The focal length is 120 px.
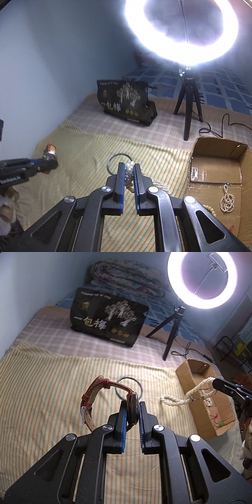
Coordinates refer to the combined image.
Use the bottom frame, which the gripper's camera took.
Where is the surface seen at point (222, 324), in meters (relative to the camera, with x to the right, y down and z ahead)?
(1.743, -0.956, 1.480)

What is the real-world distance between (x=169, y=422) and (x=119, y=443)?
0.798 feet

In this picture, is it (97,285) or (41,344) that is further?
(97,285)

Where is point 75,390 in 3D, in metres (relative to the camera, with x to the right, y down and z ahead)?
(-0.113, 0.030, 0.250)

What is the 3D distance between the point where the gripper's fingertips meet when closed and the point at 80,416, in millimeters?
144

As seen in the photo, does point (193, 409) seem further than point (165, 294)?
No

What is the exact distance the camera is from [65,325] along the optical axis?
36.2 centimetres

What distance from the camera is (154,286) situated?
0.802m

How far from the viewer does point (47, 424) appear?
188 millimetres

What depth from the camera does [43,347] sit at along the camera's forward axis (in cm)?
28.2

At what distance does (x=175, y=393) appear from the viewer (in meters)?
0.336

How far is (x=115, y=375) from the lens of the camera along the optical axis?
12.11 inches

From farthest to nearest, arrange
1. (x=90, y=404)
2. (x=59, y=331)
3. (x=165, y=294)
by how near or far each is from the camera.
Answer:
(x=165, y=294) → (x=59, y=331) → (x=90, y=404)

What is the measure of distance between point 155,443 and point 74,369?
0.862 ft

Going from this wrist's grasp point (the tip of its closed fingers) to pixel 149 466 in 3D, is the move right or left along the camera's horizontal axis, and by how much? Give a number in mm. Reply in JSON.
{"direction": "right", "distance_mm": 40}

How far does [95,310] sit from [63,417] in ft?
0.991

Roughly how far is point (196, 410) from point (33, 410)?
40.5cm

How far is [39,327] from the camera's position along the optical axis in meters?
0.318

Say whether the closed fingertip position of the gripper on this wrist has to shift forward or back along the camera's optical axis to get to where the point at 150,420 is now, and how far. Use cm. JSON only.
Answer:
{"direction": "back", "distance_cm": 4.0}

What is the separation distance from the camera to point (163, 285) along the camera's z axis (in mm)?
780

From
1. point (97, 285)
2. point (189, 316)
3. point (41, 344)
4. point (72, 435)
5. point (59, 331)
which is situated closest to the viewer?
point (72, 435)

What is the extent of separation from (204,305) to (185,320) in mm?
765

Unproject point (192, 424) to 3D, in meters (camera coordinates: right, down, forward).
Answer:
(0.190, 0.137, 0.287)

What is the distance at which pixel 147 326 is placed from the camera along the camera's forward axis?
1.725ft

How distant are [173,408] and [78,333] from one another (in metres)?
0.376

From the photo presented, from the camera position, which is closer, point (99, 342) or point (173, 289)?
point (173, 289)

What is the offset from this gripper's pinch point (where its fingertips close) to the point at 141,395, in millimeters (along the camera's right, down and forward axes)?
(34, 13, 167)
